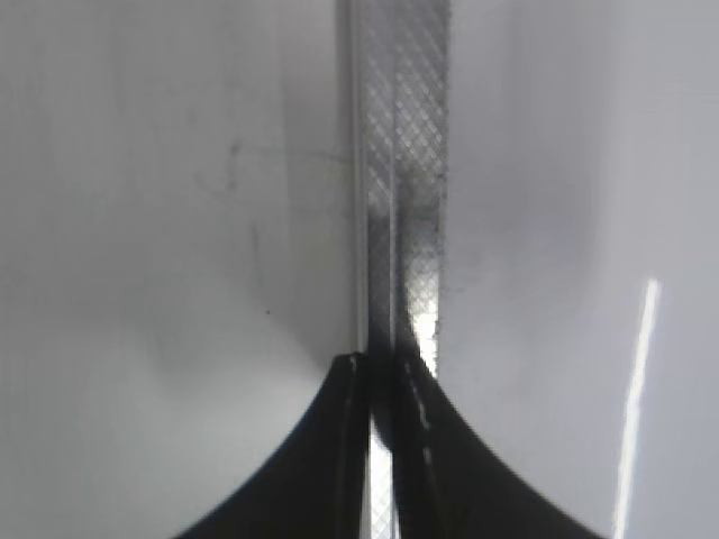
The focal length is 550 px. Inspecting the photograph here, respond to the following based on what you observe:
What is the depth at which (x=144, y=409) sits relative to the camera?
0.397ft

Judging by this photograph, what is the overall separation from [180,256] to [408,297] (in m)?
0.047

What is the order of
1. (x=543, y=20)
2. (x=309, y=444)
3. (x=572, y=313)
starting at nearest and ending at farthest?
(x=309, y=444), (x=543, y=20), (x=572, y=313)

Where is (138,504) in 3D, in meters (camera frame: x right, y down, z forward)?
(-0.051, 0.058, 0.128)

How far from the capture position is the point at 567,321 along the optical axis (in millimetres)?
129

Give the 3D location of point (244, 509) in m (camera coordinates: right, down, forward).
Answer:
(-0.014, 0.032, 0.068)

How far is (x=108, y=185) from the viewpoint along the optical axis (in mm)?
106

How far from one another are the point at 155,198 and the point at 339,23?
0.158 ft

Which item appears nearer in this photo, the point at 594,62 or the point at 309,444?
the point at 309,444

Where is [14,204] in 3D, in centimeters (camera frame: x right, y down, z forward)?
(-6.5, -0.9, 10.4)

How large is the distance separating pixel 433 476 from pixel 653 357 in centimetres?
8.7

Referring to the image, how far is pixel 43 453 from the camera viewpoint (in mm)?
120

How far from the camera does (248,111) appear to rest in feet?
0.344

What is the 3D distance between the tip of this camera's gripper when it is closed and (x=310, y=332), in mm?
22

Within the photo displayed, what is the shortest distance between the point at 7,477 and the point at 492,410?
4.31 inches

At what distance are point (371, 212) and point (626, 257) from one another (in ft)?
0.205

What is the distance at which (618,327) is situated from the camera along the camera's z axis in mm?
132

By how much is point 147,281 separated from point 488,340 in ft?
0.243

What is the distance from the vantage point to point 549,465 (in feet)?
0.463

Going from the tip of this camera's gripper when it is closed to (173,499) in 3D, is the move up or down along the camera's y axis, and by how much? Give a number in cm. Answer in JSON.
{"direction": "down", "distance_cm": 2.2}

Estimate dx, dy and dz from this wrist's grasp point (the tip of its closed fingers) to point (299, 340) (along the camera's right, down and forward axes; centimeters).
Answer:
(-1.6, -1.6, 0.2)

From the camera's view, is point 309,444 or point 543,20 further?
point 543,20

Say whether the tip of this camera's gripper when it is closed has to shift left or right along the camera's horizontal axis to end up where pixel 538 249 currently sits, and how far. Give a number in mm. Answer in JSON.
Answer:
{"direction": "right", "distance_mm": 37}

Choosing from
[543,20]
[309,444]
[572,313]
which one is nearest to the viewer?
[309,444]

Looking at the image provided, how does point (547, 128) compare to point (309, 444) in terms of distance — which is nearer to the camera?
point (309, 444)

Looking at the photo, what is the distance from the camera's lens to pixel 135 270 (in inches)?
4.39

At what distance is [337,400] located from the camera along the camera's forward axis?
9.8 centimetres
